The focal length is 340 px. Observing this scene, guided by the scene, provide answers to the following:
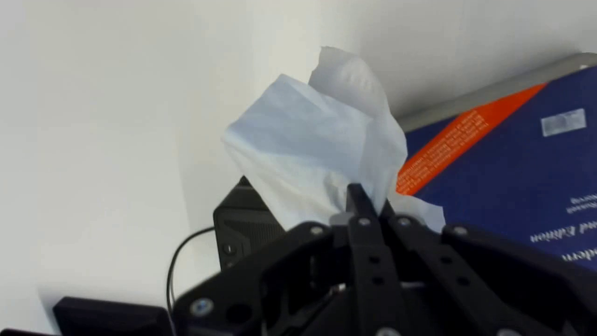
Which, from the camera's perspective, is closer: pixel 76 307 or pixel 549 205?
pixel 549 205

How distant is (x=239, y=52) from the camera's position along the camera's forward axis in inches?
12.32

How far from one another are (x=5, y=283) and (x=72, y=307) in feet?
0.421

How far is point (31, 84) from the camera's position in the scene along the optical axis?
0.378m

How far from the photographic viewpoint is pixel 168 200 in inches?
15.37

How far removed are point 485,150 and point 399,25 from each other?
12.0 cm

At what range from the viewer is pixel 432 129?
0.256 m

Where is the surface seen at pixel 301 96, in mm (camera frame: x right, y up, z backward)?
(1, 37, -172)

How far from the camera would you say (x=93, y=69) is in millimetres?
354

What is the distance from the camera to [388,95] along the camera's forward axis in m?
0.297

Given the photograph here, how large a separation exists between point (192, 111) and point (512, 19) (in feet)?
0.944

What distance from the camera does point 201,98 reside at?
0.338 metres

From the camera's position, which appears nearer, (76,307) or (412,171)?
(412,171)

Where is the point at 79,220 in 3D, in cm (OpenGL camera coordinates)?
(-27.9, -6.5, -43.2)

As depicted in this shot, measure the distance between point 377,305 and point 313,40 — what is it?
0.260 m

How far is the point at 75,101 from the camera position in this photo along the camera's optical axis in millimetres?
372

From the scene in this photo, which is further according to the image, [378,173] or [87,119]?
[87,119]

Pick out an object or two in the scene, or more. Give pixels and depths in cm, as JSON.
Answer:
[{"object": "napkin", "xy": [307, 136], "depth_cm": 17.0}]
